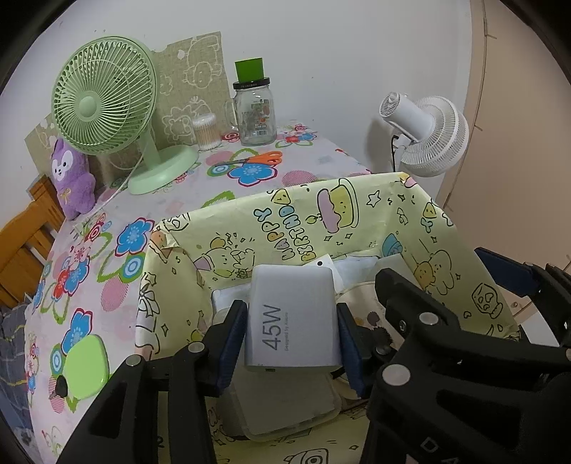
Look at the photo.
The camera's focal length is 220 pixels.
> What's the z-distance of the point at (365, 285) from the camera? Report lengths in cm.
14.6 cm
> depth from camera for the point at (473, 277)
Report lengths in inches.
3.8 in
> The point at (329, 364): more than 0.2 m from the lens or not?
No
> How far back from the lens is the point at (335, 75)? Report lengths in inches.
18.3 in
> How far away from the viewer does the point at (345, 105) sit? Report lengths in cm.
55.1 cm
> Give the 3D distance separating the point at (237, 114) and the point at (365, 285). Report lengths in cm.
39.9 cm
